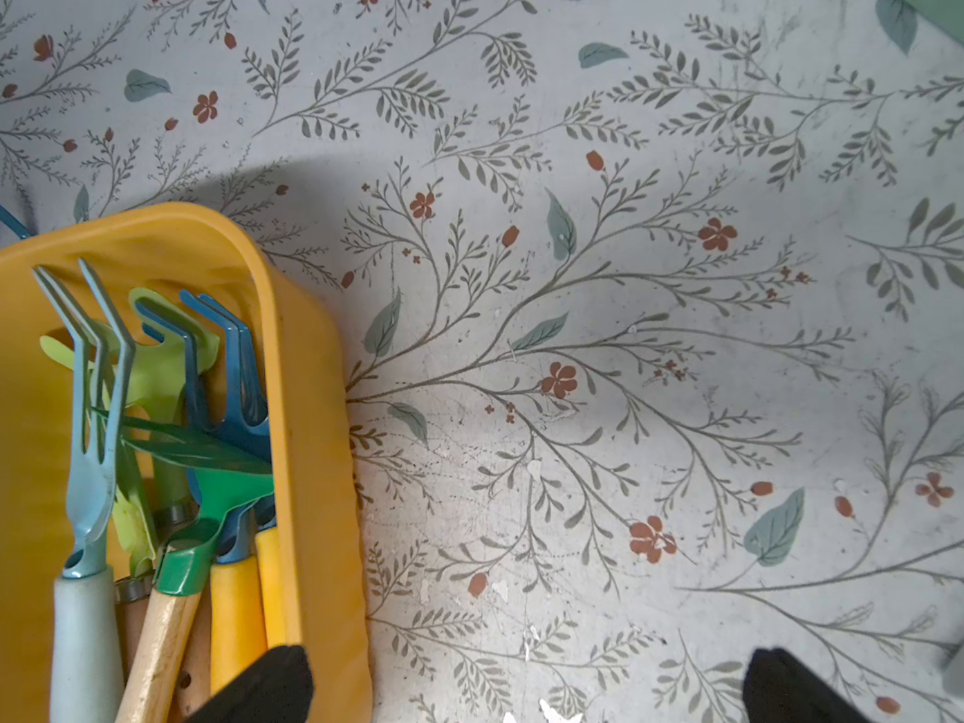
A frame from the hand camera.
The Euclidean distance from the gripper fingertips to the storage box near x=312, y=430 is 13.8 cm.
